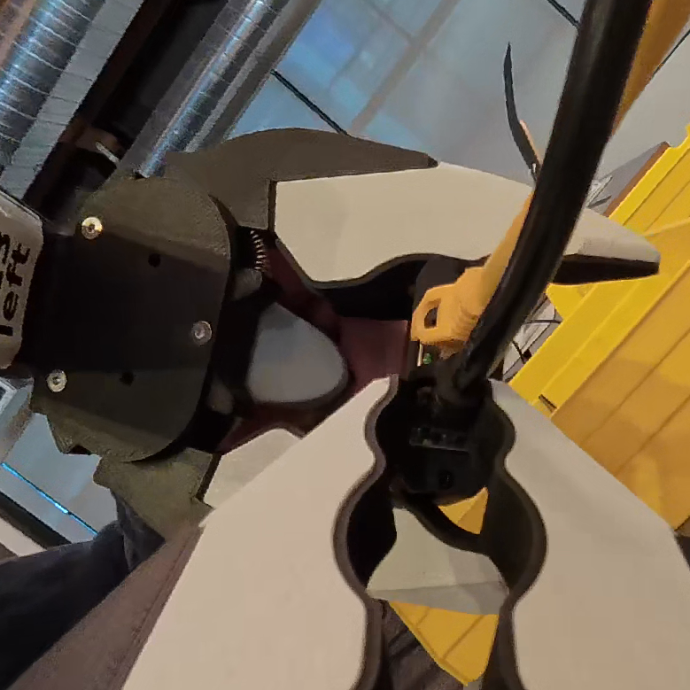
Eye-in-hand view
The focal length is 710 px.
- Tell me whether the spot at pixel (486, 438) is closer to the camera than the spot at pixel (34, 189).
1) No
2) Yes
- 2
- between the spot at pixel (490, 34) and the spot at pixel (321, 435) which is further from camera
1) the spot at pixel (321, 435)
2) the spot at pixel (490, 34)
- 2
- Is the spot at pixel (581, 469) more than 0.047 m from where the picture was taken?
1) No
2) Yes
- 2
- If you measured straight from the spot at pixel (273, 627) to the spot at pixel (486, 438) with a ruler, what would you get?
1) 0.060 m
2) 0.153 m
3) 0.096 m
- 1
